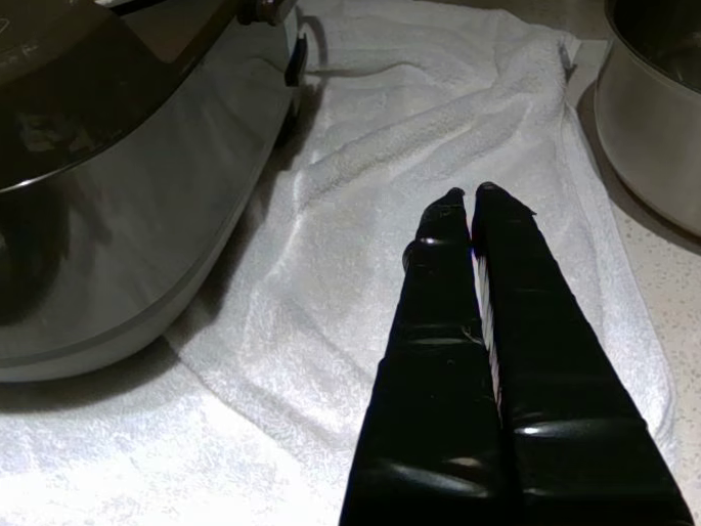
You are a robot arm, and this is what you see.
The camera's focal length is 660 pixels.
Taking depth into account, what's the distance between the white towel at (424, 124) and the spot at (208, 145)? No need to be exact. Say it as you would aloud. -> Twenty-two centimetres.
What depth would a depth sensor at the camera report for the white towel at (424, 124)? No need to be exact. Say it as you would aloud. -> Forty-nine centimetres.
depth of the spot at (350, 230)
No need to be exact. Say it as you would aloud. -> Forty-two centimetres.
